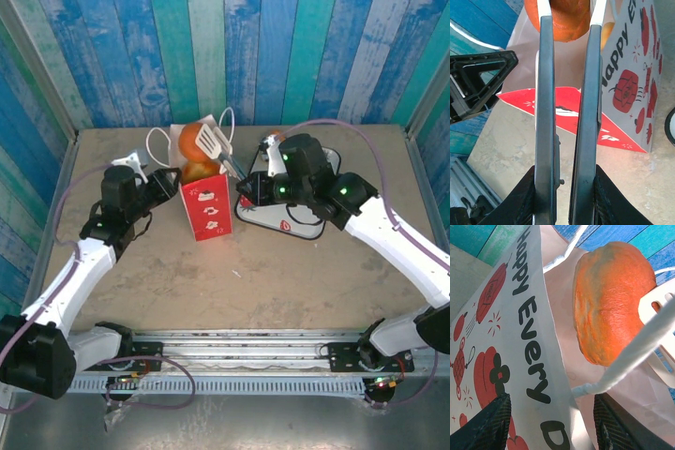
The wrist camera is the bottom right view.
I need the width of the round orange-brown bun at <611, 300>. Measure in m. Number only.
0.047
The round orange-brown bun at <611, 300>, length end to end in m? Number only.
0.090
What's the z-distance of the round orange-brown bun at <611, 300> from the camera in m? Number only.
0.117
